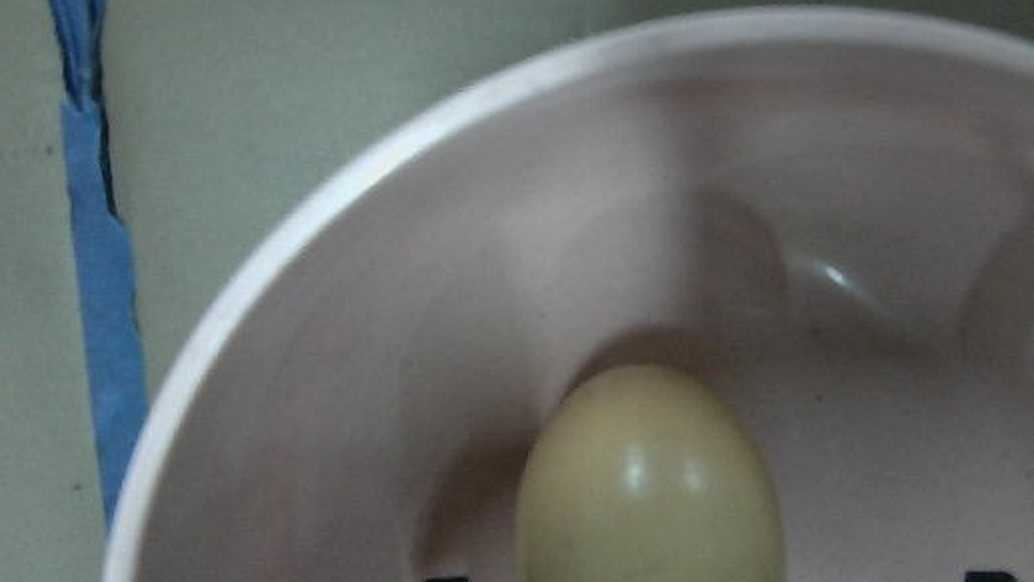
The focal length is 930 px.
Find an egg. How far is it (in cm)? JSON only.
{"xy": [649, 547], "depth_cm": 13.2}
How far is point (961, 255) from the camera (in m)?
0.15
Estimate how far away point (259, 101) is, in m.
0.16
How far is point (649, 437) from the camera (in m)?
0.14
